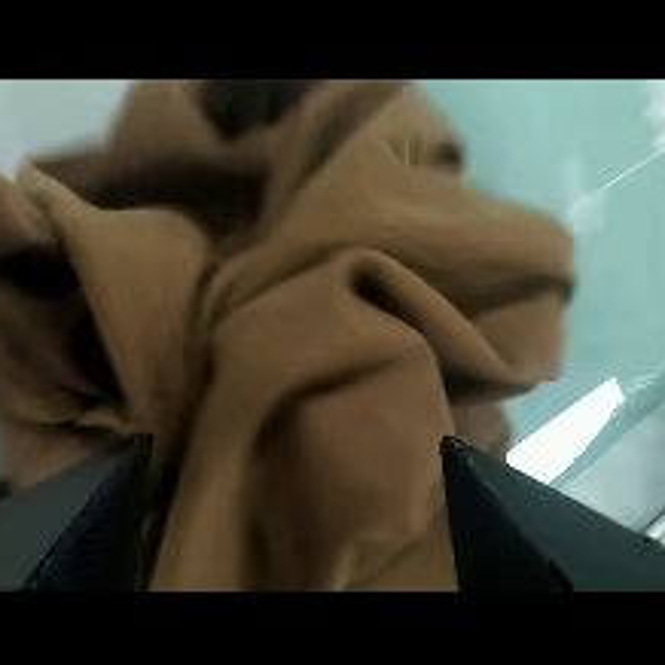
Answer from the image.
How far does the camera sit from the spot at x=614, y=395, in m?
It's 0.426 meters away.
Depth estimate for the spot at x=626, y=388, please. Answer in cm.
It's about 43.1 centimeters away.
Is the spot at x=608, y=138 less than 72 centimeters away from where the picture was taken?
yes
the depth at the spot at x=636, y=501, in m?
Estimated at 0.430 meters.
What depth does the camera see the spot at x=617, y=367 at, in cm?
Depth: 42.8 centimeters.
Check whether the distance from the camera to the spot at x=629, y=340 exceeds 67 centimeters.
no
